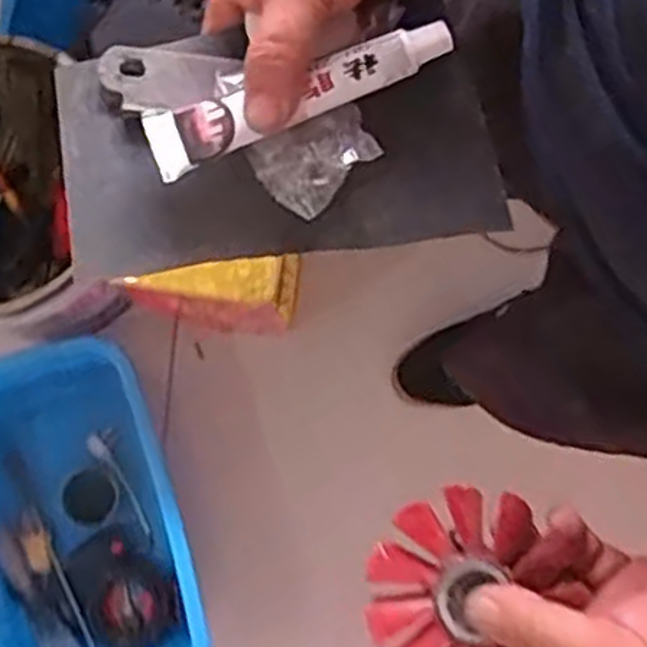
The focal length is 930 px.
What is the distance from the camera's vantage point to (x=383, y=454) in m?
1.277

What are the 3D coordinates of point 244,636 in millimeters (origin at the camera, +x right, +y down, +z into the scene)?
(-97, 367, 1169)

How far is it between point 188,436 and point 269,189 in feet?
2.961

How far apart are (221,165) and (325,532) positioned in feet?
3.057

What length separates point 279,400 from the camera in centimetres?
128.0

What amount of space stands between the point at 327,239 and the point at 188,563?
749 millimetres

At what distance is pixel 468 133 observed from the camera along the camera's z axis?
38.3 cm

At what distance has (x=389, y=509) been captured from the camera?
1254 mm

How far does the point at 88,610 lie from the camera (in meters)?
1.151

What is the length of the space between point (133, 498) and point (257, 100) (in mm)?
905

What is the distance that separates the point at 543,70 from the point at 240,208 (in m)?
0.159

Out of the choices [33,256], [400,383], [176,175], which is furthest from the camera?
[400,383]

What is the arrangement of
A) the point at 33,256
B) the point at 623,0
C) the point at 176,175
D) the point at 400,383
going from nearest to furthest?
the point at 623,0 < the point at 176,175 < the point at 33,256 < the point at 400,383

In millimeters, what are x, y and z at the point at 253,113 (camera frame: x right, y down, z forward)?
(-28, -83, 356)

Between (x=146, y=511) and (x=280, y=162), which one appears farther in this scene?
(x=146, y=511)

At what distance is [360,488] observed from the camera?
49.60 inches

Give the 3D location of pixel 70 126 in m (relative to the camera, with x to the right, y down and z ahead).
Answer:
(-0.109, -0.084, 0.384)

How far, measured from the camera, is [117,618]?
3.784 ft

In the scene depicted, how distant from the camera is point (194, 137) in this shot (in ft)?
1.195

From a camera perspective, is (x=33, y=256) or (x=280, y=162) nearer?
(x=280, y=162)

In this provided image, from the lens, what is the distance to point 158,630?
115.3 cm

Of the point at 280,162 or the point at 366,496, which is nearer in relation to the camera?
the point at 280,162

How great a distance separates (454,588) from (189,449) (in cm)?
87.4
